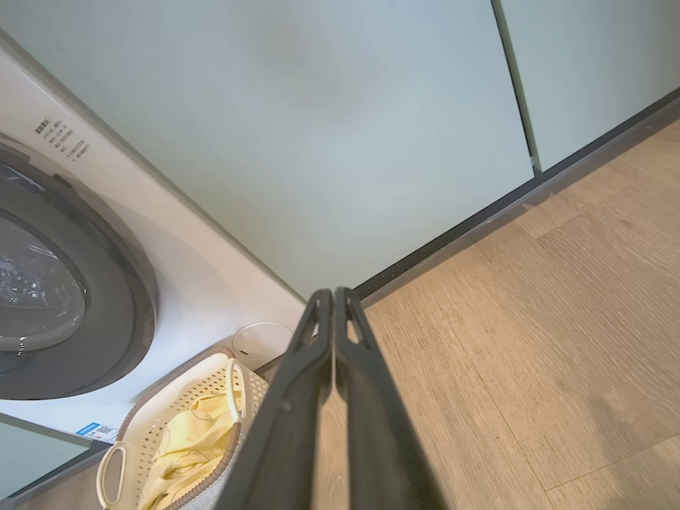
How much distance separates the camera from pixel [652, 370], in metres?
Estimated at 0.375 m.

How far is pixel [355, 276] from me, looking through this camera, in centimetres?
It's about 57.1 cm away.

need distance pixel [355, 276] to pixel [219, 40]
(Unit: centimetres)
That's roughly 37.3 cm.

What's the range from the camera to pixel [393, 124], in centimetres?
About 42.1 cm.

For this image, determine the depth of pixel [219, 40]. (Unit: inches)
That's 12.8 in.

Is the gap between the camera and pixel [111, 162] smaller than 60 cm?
yes

